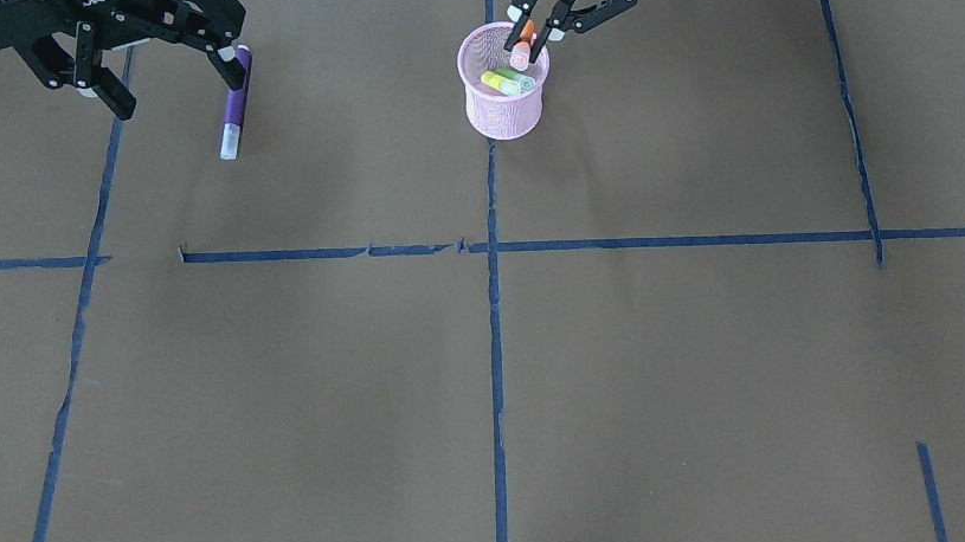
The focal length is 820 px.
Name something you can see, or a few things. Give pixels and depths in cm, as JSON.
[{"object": "yellow highlighter pen", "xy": [510, 88], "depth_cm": 79.2}]
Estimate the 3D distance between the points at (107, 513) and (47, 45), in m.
0.425
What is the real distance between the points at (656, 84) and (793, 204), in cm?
19.8
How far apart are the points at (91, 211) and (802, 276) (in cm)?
73.2
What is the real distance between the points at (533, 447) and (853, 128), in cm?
49.0
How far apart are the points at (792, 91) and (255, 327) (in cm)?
62.2
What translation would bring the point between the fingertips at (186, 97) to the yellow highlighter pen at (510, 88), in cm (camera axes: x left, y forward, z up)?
-23.7, 17.5, 2.0
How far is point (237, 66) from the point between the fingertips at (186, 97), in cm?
5.8
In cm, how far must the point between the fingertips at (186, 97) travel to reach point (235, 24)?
9.3
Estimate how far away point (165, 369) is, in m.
0.775
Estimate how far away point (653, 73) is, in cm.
92.6
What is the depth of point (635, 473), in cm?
75.2
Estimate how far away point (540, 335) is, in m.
0.801
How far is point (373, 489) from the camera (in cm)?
73.9
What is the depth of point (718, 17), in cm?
96.3
